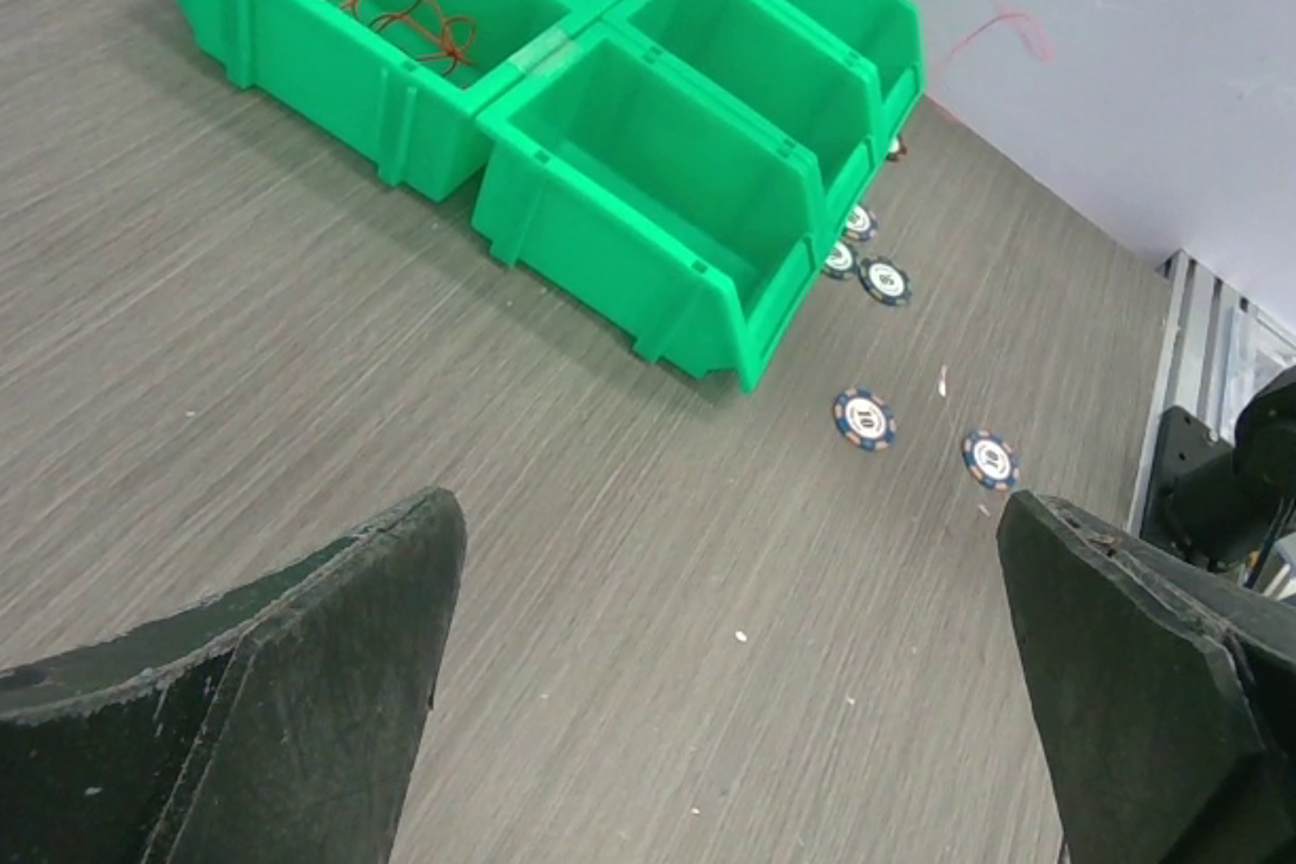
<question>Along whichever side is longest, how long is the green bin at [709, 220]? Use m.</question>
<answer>Around 0.186 m</answer>
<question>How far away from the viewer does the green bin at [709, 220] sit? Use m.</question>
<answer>Around 0.549 m</answer>
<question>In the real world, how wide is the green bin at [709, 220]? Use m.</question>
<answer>Around 0.132 m</answer>
